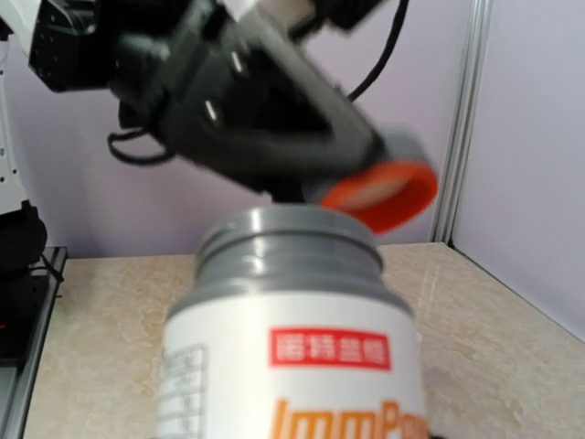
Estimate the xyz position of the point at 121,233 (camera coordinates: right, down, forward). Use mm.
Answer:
(-283, 23, 767)

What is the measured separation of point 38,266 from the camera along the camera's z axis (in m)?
0.649

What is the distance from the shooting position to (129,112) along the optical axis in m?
0.285

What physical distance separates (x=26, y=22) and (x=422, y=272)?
68.2 centimetres

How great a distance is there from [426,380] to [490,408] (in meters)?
0.079

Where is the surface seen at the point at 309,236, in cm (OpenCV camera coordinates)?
(0.4, 0.3, 8.0)

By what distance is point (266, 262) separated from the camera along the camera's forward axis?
0.250 feet

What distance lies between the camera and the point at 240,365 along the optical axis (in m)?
0.066

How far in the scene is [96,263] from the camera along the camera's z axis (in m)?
0.703

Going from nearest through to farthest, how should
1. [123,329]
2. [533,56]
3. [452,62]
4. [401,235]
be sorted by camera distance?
[123,329]
[533,56]
[452,62]
[401,235]

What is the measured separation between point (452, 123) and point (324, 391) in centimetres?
91.8

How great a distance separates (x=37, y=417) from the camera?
1.290 ft

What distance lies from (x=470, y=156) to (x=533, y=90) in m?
0.206

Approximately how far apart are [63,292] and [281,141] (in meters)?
0.555

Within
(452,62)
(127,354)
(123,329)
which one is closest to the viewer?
(127,354)

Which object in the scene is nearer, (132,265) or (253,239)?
(253,239)

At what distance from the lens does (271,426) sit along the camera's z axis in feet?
0.199

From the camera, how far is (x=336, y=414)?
0.203 feet

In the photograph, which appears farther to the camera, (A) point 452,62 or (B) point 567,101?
(A) point 452,62

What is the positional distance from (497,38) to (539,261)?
41.1 centimetres

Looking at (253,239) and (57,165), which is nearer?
(253,239)

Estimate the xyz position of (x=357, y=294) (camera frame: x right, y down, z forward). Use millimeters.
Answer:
(11, 12, 74)

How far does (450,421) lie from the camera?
1.462 feet
